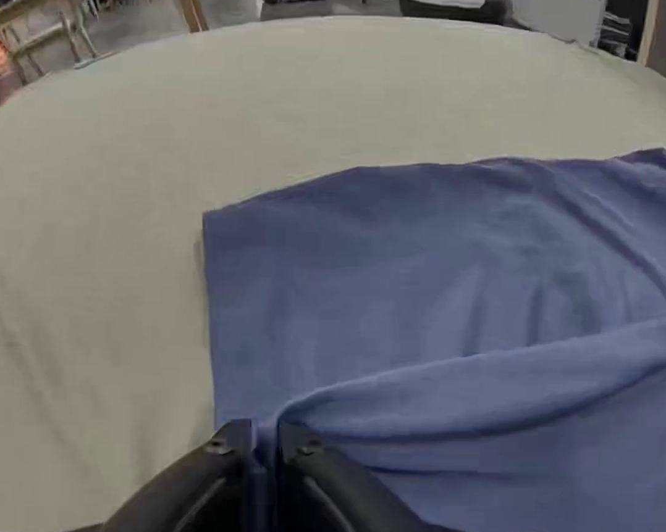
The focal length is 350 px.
Q1. pixel <128, 421> further than 30 cm from cam
A1. nope

Q2. Is pixel <476, 332> nearer the camera than pixel <155, 466>, or is it the reverse?
A2. pixel <155, 466>

Q3. the depth at pixel <285, 141> (centimeters)?
A3. 32.0 cm

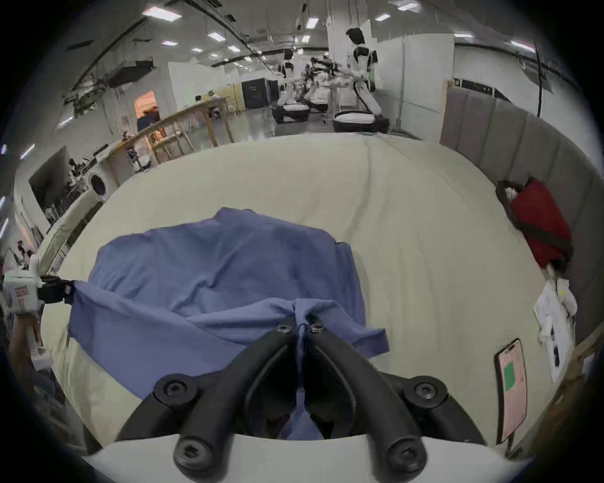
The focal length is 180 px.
Q4. pixel <223, 108> further than 70 cm from cam
A4. yep

Q5. Is pixel <265, 208> nearer the camera than pixel <439, 309>, or is it the reverse?
A5. pixel <439, 309>

Q6. the depth at pixel <383, 162> (centimeters)?
A6. 47.1 cm

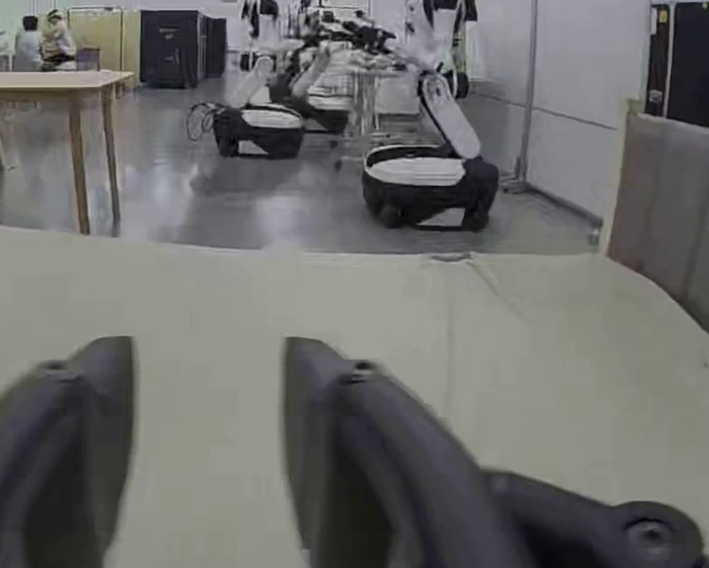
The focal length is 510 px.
Q7. pixel <147, 543> further than 30 cm from cam
A7. yep

Q8. Is pixel <130, 273> nearer the camera than pixel <536, 215>, or is it the reverse?
A8. pixel <130, 273>

Q9. the depth at pixel <341, 134> (centimeters)?
A9. 480.4 cm

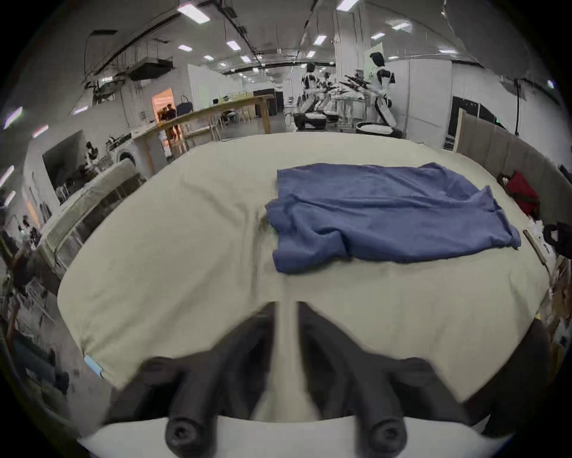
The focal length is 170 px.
Q10. pixel <331, 304> further than 20 cm from cam
A10. nope

Q11. Is pixel <178, 123> nearer the camera than pixel <332, 279>, or is it the reverse?
A11. pixel <332, 279>

Q12. the depth at pixel <305, 111> (centimeters)?
A12. 307.8 cm

